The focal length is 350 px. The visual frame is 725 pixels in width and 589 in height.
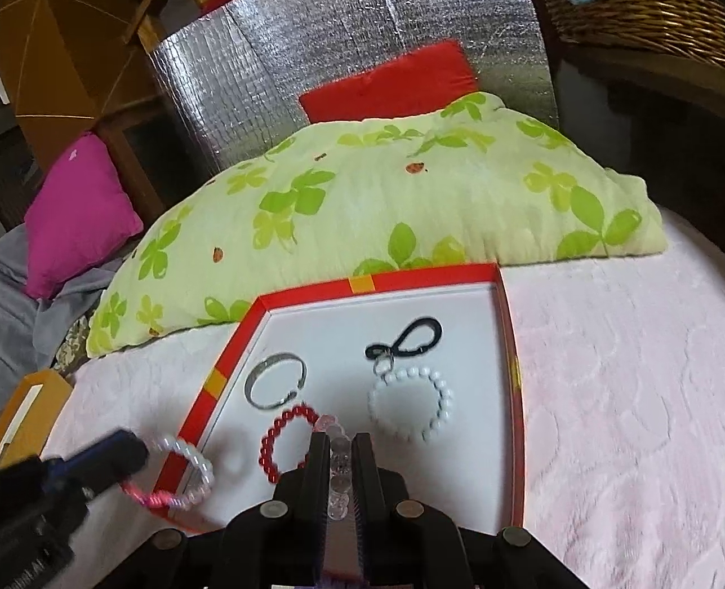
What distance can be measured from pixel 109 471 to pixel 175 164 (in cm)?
102.9

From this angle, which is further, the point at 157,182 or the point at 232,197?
the point at 157,182

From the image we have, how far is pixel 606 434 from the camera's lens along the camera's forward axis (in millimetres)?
183

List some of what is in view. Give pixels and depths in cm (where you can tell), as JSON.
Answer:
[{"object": "orange box", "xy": [23, 422]}, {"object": "red-rimmed tray", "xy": [509, 343], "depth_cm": 24.7}, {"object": "pale pink bead bracelet", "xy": [339, 475]}]

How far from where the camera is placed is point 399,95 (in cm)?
69.9

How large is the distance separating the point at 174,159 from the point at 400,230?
0.889 metres

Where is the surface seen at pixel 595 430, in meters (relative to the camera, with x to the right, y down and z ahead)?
(0.166, 0.086, 0.188)

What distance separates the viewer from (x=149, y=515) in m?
0.223

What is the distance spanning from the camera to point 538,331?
0.272 meters

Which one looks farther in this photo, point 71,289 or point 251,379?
point 71,289

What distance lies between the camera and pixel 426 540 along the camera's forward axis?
0.061m

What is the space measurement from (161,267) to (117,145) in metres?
0.582

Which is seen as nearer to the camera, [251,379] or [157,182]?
[251,379]

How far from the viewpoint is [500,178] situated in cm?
32.3

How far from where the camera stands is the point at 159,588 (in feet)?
0.128

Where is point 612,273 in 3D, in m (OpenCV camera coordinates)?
(0.268, -0.034, 0.301)

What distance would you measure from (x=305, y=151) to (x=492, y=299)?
0.359m

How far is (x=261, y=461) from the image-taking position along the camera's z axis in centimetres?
23.4
